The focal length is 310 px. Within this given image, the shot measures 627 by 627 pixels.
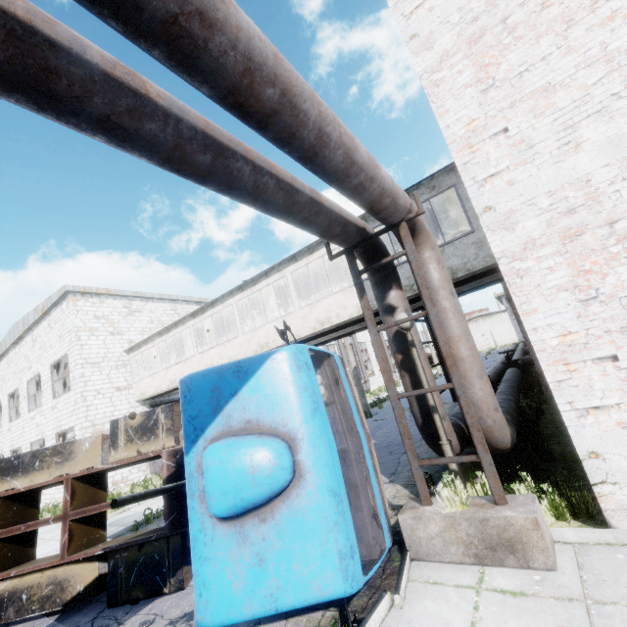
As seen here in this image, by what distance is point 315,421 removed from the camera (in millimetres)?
3879

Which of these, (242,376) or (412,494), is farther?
(412,494)

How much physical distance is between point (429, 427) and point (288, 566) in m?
3.21

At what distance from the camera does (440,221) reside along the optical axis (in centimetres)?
1237

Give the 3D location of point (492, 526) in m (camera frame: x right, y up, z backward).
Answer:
(2.23, -2.65, -3.90)

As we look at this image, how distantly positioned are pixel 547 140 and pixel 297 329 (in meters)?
8.84

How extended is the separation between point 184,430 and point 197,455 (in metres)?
0.36

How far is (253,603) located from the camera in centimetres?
320

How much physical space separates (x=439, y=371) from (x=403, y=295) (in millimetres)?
37640

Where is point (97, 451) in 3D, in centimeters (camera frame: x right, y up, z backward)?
(-451, -287, -654)

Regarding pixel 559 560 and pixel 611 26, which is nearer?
pixel 559 560

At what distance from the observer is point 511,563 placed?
3.78 meters

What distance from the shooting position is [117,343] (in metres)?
18.4

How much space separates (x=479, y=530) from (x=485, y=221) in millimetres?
4263

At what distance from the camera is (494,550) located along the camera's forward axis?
3.88m

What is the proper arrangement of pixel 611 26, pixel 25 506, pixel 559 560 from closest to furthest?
pixel 559 560 → pixel 611 26 → pixel 25 506

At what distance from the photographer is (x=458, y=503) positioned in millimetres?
4223

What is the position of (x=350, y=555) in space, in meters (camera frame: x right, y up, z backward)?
(0.40, -2.63, -3.40)

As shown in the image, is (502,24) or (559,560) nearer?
(559,560)

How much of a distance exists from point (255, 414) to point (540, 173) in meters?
5.11

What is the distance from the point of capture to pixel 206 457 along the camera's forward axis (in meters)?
3.54

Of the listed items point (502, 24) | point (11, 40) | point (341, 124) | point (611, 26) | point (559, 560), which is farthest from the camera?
point (502, 24)

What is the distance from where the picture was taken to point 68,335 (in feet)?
57.0
